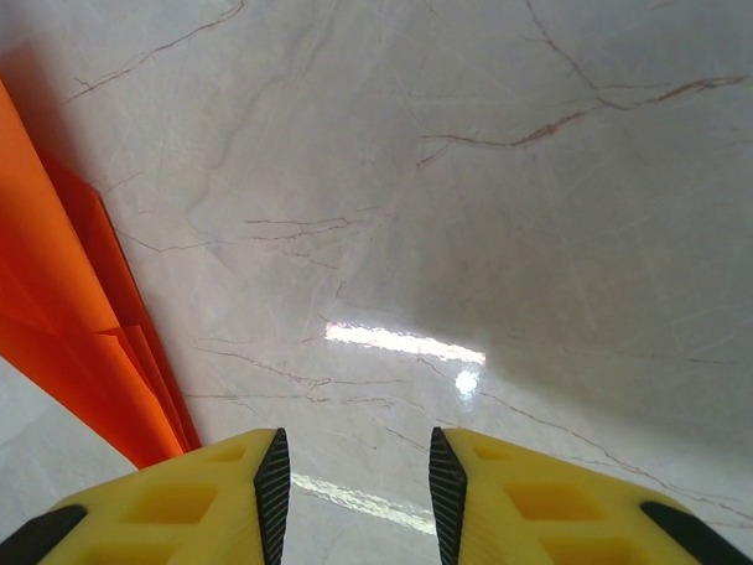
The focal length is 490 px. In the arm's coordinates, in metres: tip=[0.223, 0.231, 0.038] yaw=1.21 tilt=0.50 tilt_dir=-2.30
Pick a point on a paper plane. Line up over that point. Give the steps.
Paper plane: pixel (35, 305)
Where the gripper would land: (414, 380)
Gap right in the image ≈ -0.127 m
Gap up in the image ≈ 0.005 m
Image right, in the arm's axes = (cos(yaw), sin(yaw)) = (cos(1.21), sin(1.21)) = (0.353, 0.936)
Image up, in the arm's axes = (-sin(yaw), cos(yaw)) = (-0.936, 0.353)
Move = gap right · image right + gap up · image up = -0.127 · (0.353, 0.936) + 0.005 · (-0.936, 0.353) = (-0.050, -0.117) m
Target = tip + move = (0.223, 0.231) + (-0.050, -0.117) = (0.173, 0.114) m
Length of the move = √((-0.050)² + (-0.117)²) = 0.127 m
Lined up before the move (within 0.02 m)? 0.127 ≥ 0.02, so no
